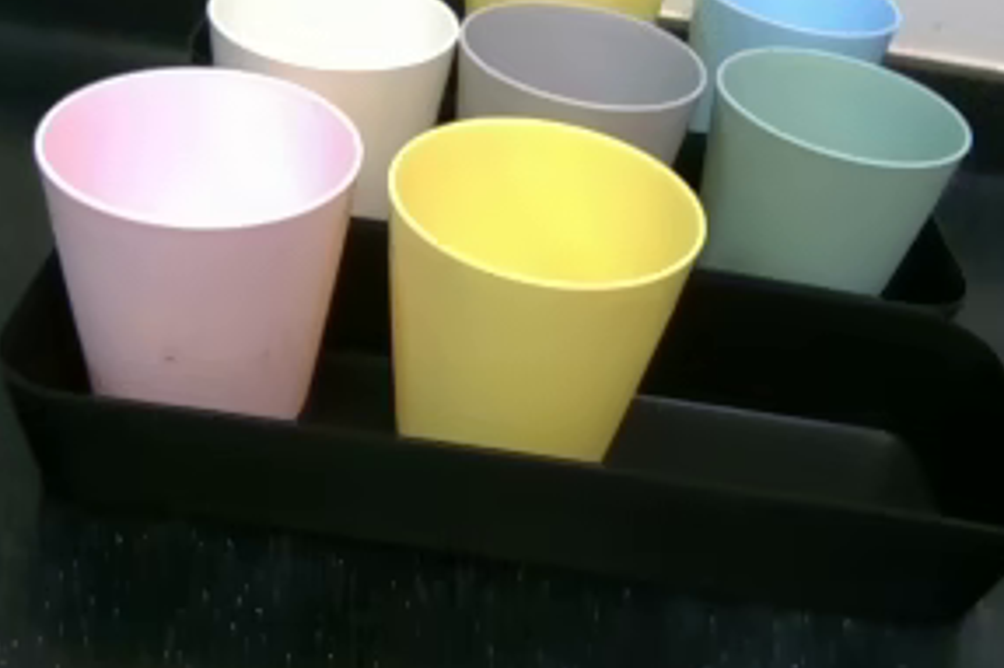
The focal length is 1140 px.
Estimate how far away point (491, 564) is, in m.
0.29
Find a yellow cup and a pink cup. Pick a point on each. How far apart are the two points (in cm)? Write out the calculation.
Yellow cup: at (543, 218), depth: about 30.1 cm
Pink cup: at (201, 159), depth: about 30.2 cm
Offset in the image plane: about 9.2 cm
Depth offset = 30.2 - 30.1 = 0.1 cm
Distance = sqrt(offset in the image plane^2 + depth offset^2) = sqrt(9.2^2 + 0.1^2) = 9.2 cm
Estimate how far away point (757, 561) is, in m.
0.28
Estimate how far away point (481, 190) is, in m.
0.29
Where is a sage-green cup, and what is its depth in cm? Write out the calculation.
Pixel: (855, 194)
Edge pixels: (707, 149), (942, 190)
Span in pixels = sqrt((942 - 707)^2 + (190 - 149)^2) = 239 px
Real span: about 6.7 cm
Distance = focal length * real span / span in pixels = 1140 * 6.7 / 239 = 32.0 cm
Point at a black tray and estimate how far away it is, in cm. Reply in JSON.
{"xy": [837, 379], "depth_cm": 34.1}
